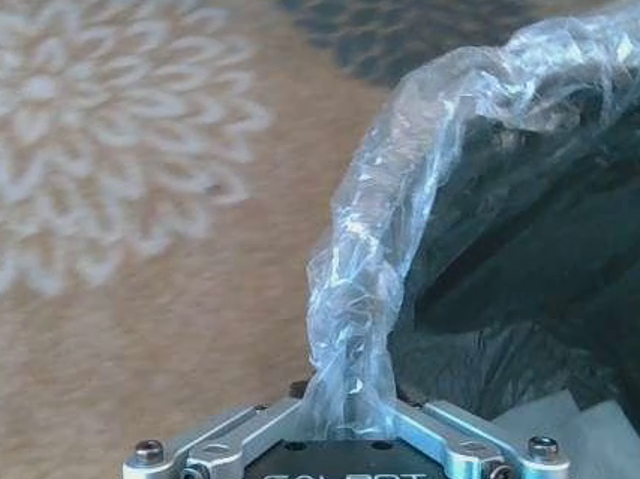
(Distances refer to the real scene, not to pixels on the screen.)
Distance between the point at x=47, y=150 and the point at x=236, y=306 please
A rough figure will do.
Approximately 233 mm.
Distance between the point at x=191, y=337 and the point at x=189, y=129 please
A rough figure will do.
Approximately 221 mm.
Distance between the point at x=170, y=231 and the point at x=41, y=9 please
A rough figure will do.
Approximately 299 mm.
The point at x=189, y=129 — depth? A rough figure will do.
Approximately 599 mm.
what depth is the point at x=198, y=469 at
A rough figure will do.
Approximately 127 mm.
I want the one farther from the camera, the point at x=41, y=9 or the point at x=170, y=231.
The point at x=41, y=9.
